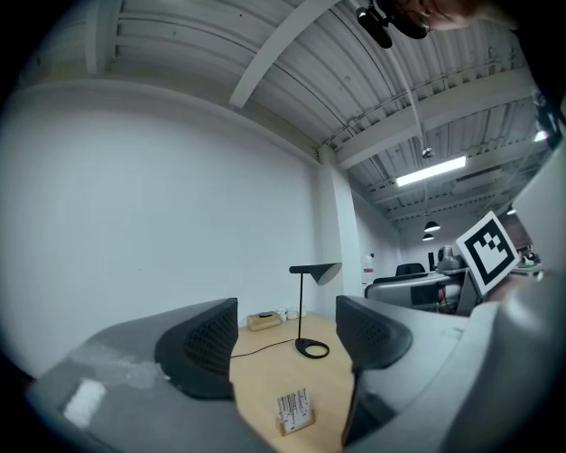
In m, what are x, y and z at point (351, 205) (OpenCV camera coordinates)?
(0.966, -0.303, 1.794)

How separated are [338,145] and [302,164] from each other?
0.750 m

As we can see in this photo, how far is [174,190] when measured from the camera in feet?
2.513

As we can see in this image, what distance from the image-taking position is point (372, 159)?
6.524 feet

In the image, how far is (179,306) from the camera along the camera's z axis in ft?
2.083

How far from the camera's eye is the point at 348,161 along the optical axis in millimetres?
1731

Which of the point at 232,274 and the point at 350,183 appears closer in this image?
the point at 232,274

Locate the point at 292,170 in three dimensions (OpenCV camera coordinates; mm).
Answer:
(104, -665, 1537)

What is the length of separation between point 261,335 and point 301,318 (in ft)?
1.390

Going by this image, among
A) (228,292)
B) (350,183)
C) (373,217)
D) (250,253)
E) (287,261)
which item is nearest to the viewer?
(228,292)

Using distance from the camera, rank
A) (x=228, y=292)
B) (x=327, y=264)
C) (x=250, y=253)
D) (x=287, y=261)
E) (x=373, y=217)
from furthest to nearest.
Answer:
(x=373, y=217)
(x=287, y=261)
(x=250, y=253)
(x=228, y=292)
(x=327, y=264)

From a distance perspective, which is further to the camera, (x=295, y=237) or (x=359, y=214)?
(x=359, y=214)

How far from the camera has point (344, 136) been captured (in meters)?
1.683

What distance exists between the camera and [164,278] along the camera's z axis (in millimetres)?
629

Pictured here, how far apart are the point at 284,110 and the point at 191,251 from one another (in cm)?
179.1

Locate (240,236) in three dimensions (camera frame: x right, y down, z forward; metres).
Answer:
(-0.316, 0.077, 0.993)

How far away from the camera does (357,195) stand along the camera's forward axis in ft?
8.206

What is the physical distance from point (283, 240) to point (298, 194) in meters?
0.586

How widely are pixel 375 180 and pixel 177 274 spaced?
352.1 cm

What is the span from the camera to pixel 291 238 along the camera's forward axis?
4.236 ft

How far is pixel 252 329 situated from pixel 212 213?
840mm

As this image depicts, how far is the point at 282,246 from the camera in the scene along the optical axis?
1.208m

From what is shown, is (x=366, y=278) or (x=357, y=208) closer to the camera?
(x=366, y=278)
